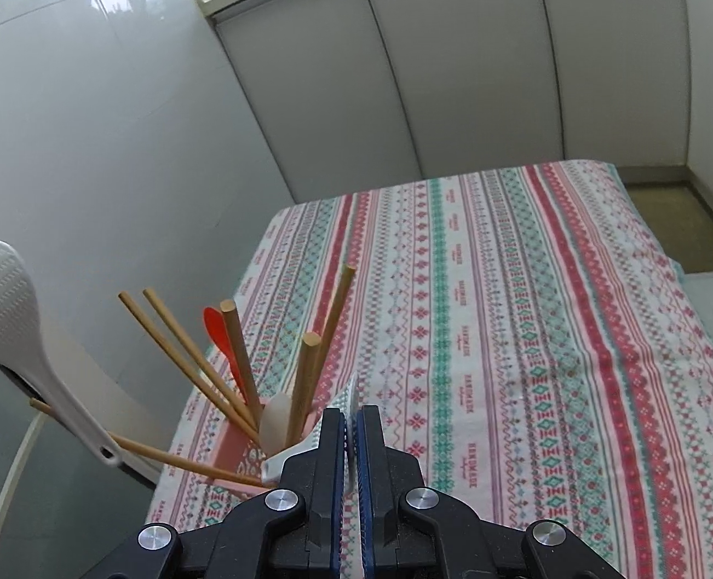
**Question:** Does the pink basket @ [233, 450] lie farther from the camera than the striped-cloth table @ [540, 324]? Yes or no?
**Answer:** No.

**Question:** What's the z-distance of point [233, 36] from the camera in cm?
**Answer:** 77.3 cm.

**Question:** Which is farther from the spot the photo was taken from, point [529, 509] or point [405, 247]?
**Answer:** Point [405, 247].

